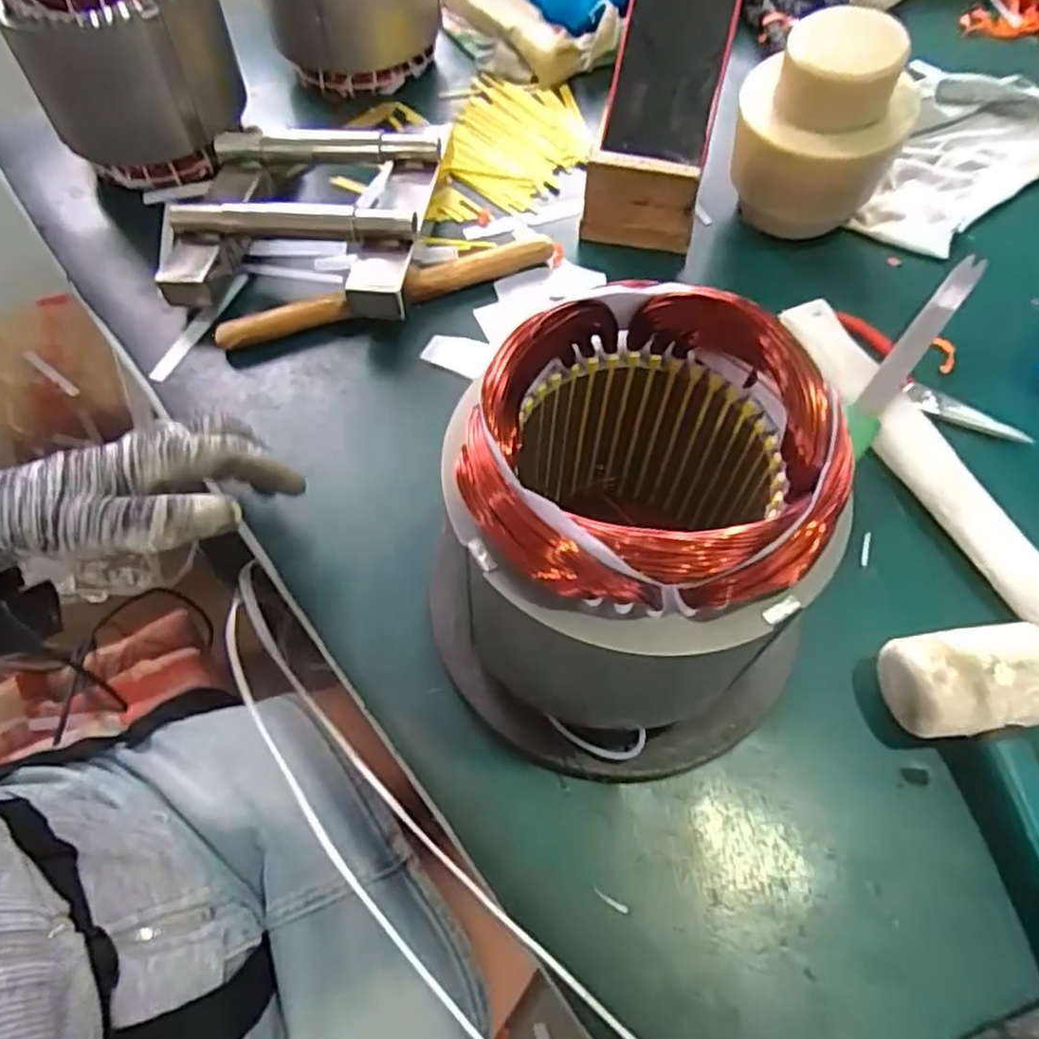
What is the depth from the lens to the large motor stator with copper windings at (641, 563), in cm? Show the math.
Opposite edges: (641, 282), (641, 782)
Real size parallel to the image plane: about 22.3 cm
Size in the image = 782 - 282 = 500 px
Focal length: about 720 px
Distance from the camera = focal length * real size / size in the image = 720 * 22.3 / 500 = 32.1 cm
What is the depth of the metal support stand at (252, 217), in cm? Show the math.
Opposite edges: (163, 215), (428, 215)
Real size parallel to the image plane: about 19.5 cm
Size in the image = 428 - 163 = 265 px
Distance from the camera = focal length * real size / size in the image = 720 * 19.5 / 265 = 53.0 cm
